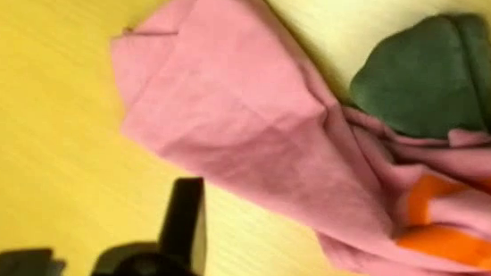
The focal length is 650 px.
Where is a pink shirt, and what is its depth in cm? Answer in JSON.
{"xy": [253, 106], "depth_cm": 40.3}
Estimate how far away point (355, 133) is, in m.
0.377
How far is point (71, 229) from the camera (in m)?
0.501
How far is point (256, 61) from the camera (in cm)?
39.2
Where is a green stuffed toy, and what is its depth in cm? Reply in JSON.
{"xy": [421, 80], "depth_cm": 36.1}
